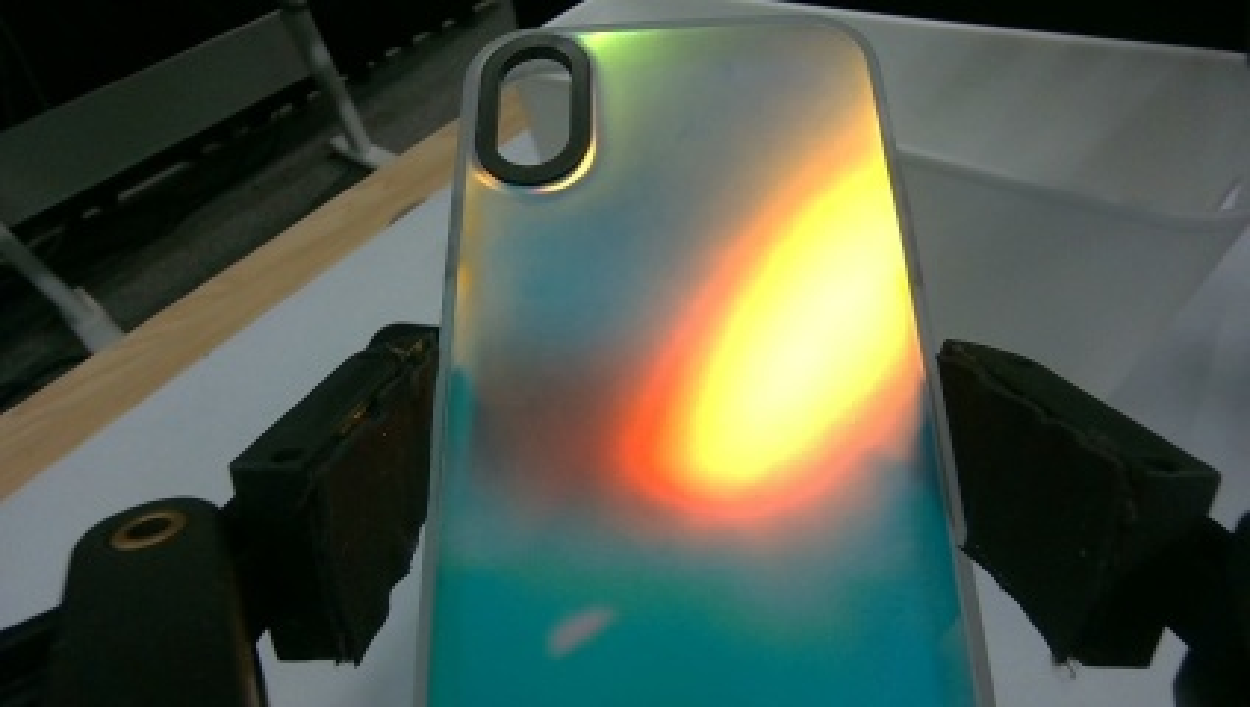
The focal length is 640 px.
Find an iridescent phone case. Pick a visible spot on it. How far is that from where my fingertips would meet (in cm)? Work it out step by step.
Where the fingertips would meet: at (683, 391), depth ≈ 11.2 cm
Iridescent phone case: at (691, 543), depth ≈ 7.5 cm
Forward = object depth - fingertip depth = 7.5 - 11.2 = -3.7 cm
Right of the fingertips ≈ -0.3 cm
Down from the fingertips ≈ 1.6 cm
Straight-line distance = √(forward² + right² + down²) = √((-3.7)² + (-0.3)² + 1.6²) = 4.0 cm
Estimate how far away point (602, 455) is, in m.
0.078
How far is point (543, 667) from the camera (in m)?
0.070
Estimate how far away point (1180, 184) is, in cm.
23.5
